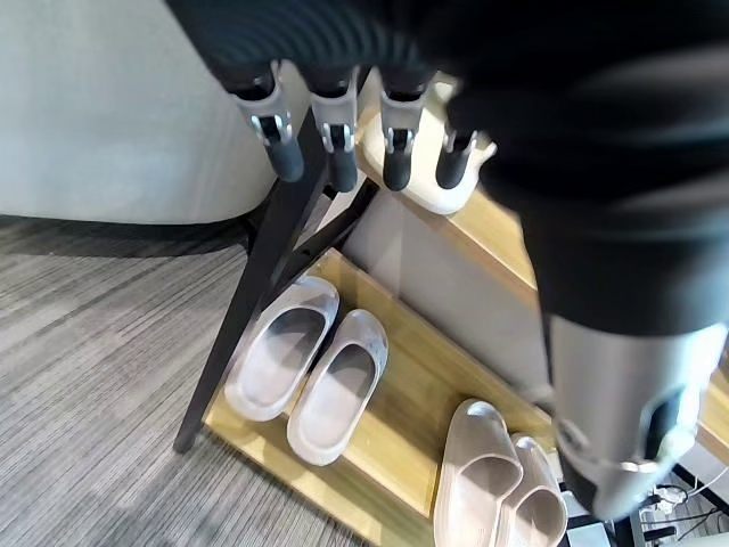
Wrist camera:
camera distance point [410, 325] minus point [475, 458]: 12.3 centimeters
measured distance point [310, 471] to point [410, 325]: 32.2 centimeters
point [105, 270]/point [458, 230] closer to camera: Point [458, 230]
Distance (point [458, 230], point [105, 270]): 77.1 centimeters
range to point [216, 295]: 84.2 centimeters
